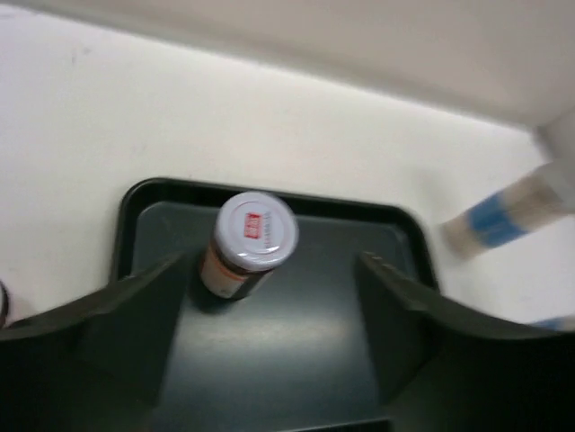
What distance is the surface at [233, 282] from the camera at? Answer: The camera is 281 mm from the surface at [233, 282].
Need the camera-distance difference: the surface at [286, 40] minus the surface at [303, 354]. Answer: The surface at [286, 40] is farther by 168 mm.
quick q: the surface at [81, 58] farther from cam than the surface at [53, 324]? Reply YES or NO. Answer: YES
